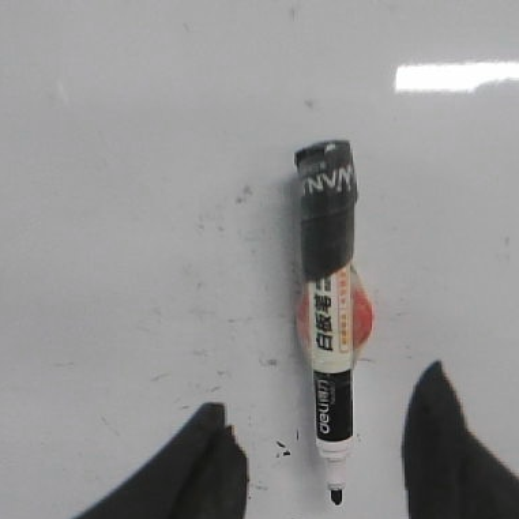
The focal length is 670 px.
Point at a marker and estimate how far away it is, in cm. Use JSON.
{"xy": [326, 166], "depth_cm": 22.4}
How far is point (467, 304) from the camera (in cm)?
26.5
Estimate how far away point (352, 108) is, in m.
0.246
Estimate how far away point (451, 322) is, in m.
0.267
